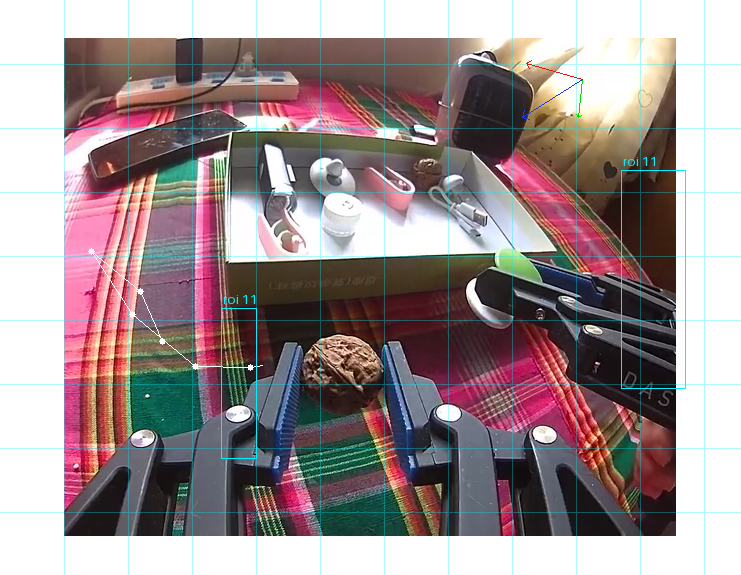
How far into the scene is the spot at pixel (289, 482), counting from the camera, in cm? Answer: Approximately 11.9 centimeters.
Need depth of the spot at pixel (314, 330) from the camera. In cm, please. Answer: Approximately 17.0 centimeters.
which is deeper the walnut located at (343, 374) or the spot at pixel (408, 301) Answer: The spot at pixel (408, 301).
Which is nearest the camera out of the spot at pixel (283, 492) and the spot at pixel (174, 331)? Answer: The spot at pixel (283, 492).
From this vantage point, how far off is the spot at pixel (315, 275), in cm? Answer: Approximately 15.9 centimeters.
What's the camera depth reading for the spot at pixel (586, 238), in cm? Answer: Approximately 35.2 centimeters.
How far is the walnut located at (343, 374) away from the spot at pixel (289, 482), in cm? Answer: Approximately 6.4 centimeters.
